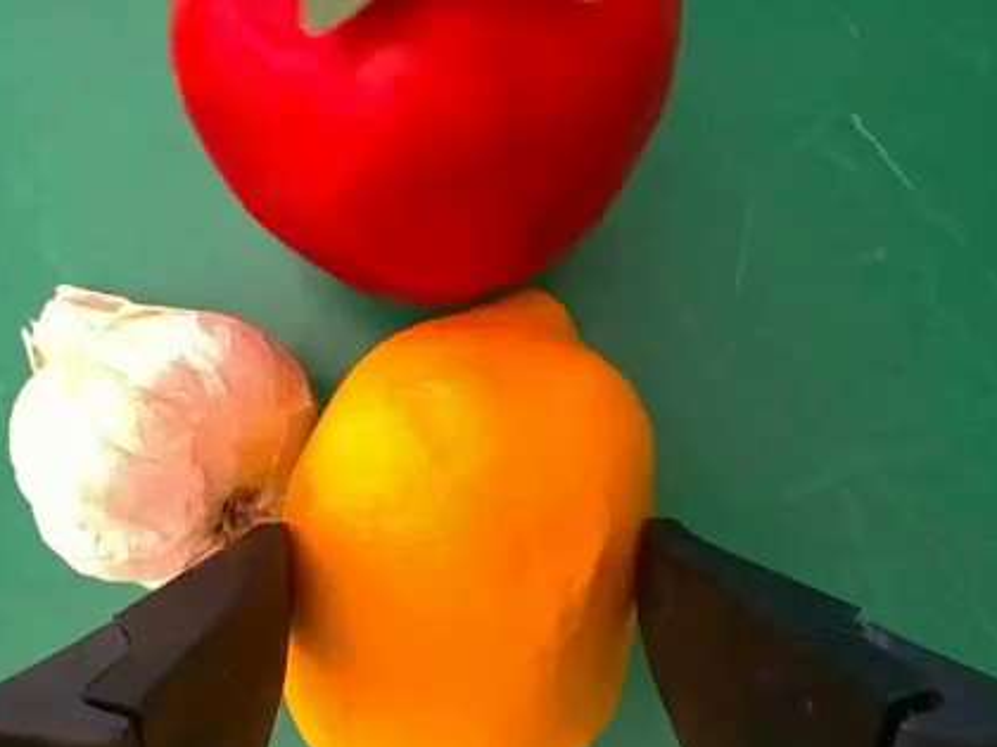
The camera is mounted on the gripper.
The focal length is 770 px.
Q1. Cutting away the image from the bottom up, is the white garlic bulb near <174, 359> gone before the red fruit near <492, 174>?
A1. Yes

Q2. Along the image's horizontal, which way should someone push the red fruit near <492, 174> to move it toward the white garlic bulb near <174, 359>, left or right?
A2. Left

Q3. Want the white garlic bulb near <174, 359> closer to the image centre? Push it from which side, left or right?
A3. Left

